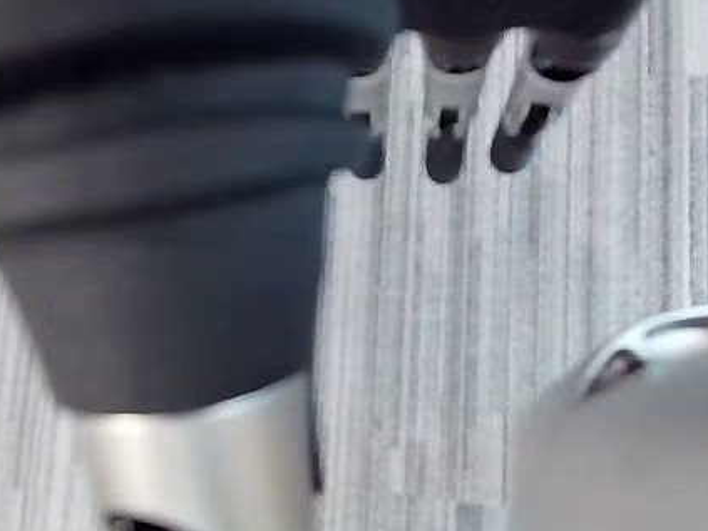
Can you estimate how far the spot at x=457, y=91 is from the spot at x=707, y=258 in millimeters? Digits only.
474
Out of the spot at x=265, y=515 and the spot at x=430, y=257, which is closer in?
spot at x=265, y=515
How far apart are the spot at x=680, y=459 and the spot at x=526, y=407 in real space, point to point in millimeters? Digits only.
426
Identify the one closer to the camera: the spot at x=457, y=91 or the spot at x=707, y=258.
spot at x=457, y=91
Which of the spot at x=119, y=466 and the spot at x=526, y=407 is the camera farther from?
spot at x=526, y=407
